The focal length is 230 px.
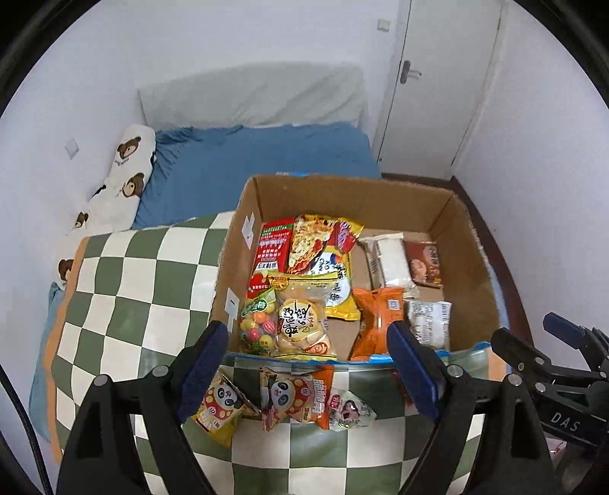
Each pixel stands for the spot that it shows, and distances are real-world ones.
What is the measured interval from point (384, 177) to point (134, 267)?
1995mm

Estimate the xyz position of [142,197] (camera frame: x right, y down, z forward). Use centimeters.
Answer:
(-85.1, -31.6, 94.7)

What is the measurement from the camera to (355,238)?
0.382 metres

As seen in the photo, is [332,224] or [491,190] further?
[491,190]

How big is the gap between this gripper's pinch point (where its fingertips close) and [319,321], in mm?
160

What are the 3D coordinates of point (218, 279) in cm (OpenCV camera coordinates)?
(-9.8, 2.2, 24.3)

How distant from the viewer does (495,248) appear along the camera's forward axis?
1.471 metres

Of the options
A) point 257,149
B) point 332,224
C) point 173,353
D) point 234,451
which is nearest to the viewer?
point 234,451

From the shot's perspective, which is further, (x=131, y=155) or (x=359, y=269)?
(x=131, y=155)

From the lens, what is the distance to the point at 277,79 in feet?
3.797

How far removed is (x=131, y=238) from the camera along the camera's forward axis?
0.349 metres

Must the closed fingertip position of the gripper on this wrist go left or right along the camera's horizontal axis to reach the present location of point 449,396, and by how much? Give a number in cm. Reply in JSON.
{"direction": "right", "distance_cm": 4.9}

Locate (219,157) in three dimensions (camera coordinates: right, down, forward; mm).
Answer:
(-488, -567, 1141)

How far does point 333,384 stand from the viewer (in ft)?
0.920

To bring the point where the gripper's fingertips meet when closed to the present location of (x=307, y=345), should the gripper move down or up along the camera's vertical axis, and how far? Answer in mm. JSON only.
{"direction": "down", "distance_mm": 74}

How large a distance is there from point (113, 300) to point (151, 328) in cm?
10.2

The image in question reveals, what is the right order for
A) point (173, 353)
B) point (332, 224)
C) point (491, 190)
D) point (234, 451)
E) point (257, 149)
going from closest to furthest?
point (234, 451) < point (173, 353) < point (332, 224) < point (257, 149) < point (491, 190)

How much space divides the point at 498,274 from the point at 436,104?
55.85 inches

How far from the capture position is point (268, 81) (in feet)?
3.804

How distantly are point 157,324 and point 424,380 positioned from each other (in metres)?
0.363

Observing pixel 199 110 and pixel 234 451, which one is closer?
pixel 234 451

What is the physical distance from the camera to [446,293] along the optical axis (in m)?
0.338

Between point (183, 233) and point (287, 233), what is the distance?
0.189 metres

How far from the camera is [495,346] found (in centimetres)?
11.5

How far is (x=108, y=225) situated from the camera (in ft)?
2.542

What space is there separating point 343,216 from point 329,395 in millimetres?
280

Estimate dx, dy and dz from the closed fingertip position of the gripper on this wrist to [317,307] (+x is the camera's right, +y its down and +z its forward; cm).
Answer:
(1.2, 2.4, 15.1)
